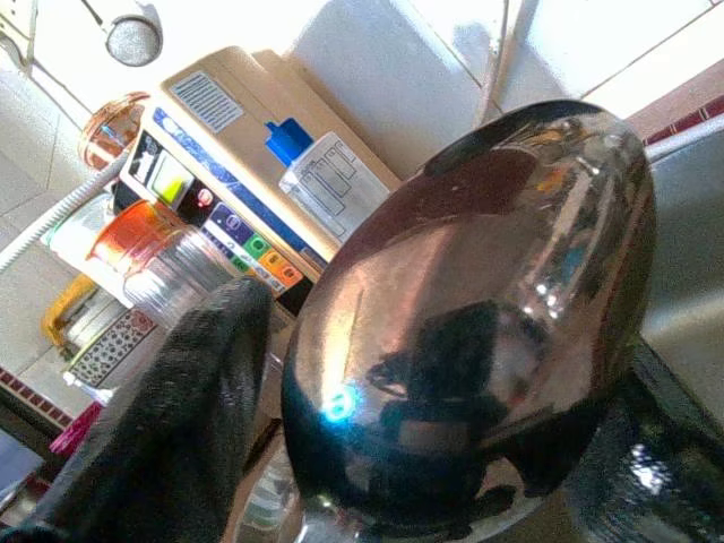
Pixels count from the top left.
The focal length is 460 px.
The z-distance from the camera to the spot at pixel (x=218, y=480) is 6.8 cm.
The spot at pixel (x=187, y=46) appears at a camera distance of 54.7 cm.
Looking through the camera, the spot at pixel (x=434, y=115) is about 46.0 cm away.
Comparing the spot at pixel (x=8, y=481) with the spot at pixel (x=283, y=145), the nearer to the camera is the spot at pixel (x=283, y=145).
